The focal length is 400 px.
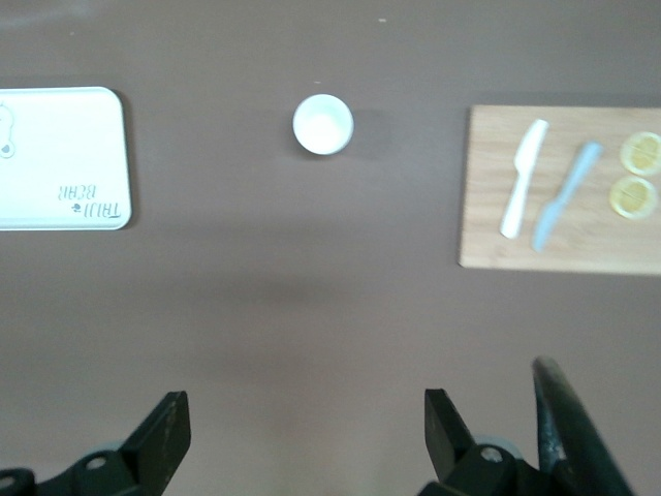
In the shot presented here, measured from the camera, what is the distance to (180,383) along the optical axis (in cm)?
68.5

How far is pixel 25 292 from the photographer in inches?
26.64

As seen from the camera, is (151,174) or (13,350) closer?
(151,174)

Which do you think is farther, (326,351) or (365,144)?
(326,351)

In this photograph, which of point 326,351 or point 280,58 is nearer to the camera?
point 280,58

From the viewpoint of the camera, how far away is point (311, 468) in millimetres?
697

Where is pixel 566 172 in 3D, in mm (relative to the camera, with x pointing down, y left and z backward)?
(-114, -342, -581)

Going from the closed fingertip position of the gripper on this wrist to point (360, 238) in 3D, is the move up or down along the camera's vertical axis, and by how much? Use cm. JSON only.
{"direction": "up", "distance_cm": 7.8}

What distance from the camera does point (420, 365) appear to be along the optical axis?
65.4cm

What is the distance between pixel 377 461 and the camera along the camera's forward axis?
0.687 m

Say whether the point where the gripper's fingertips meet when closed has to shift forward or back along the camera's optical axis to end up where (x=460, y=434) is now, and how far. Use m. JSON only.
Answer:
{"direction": "back", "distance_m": 0.049}

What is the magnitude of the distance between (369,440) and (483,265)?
355mm

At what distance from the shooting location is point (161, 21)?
0.593m

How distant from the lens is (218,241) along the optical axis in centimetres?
64.2

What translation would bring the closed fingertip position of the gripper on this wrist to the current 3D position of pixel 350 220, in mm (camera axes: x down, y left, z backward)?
(-105, -38, -459)

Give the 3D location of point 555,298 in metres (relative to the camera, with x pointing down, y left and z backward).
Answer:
(0.076, -0.348, -0.622)

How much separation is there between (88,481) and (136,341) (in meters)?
0.651

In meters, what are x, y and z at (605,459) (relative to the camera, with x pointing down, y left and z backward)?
(0.050, -0.065, -0.094)

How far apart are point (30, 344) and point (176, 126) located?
1.517 feet

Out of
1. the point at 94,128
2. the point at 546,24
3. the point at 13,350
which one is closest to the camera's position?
the point at 546,24

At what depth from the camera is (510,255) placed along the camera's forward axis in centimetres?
60.8

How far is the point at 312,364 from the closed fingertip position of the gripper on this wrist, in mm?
519

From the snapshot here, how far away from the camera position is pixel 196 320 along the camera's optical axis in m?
0.665

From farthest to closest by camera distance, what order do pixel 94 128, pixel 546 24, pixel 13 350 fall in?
pixel 13 350 → pixel 94 128 → pixel 546 24

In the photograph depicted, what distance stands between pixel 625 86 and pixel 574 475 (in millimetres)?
662

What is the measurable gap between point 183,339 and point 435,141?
518mm

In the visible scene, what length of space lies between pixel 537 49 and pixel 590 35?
7.3cm
